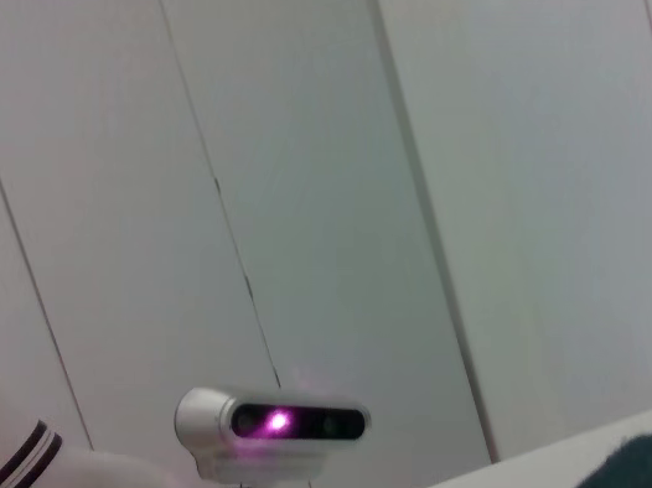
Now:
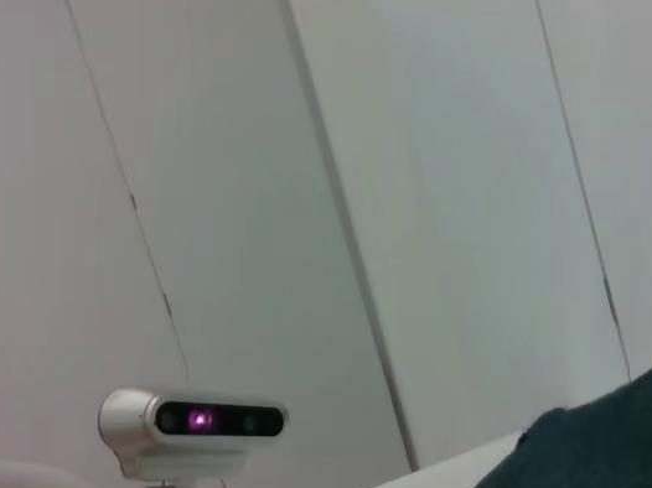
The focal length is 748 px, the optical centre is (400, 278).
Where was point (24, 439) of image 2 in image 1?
[112, 416]
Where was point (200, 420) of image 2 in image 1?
[277, 423]
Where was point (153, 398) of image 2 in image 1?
[229, 399]
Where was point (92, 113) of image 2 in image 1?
[177, 97]
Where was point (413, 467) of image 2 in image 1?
[492, 457]
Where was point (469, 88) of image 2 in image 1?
[559, 65]
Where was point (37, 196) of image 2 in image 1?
[126, 179]
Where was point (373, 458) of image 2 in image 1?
[451, 447]
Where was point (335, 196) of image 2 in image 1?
[415, 179]
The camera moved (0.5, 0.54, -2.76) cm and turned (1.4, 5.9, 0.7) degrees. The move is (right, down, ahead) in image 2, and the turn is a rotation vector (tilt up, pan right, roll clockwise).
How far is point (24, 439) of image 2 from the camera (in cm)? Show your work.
Match in image 1: (112, 416)
Lens distortion: small
Without the rotation = (112, 416) rotated by (-1.4, -5.9, -0.7) degrees = (20, 446)
Parallax in y = 446 - 439 = 7 px, too small to triangulate
Estimated depth: about 126.1 cm
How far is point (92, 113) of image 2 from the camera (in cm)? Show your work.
Match in image 1: (177, 97)
Lens distortion: small
Without the rotation = (177, 97) rotated by (-1.4, -5.9, -0.7) degrees = (90, 113)
Parallax in x = 90 - 92 = -2 px, too small to triangulate
Estimated depth: about 125.1 cm
